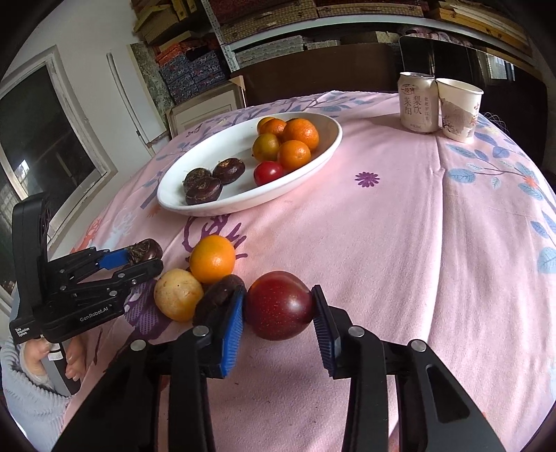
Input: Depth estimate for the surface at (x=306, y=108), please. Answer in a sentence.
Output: The estimated depth of the surface at (x=306, y=108) from the camera is 39.1 centimetres.
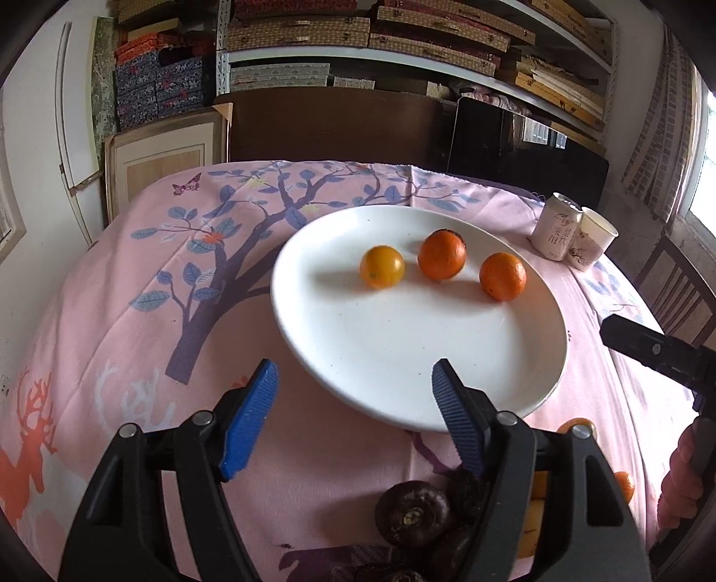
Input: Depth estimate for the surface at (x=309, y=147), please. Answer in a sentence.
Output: The estimated depth of the surface at (x=309, y=147) from the camera is 94.5 centimetres.
